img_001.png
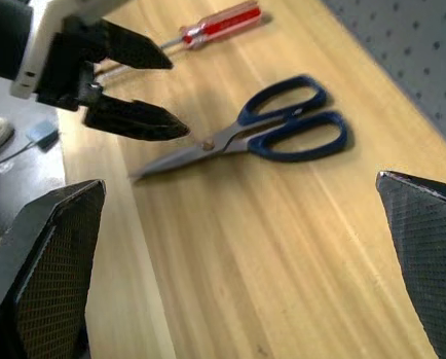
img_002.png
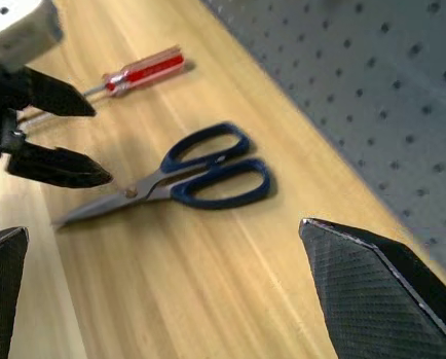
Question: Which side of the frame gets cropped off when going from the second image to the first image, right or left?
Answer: right

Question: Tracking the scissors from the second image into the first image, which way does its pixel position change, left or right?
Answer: right

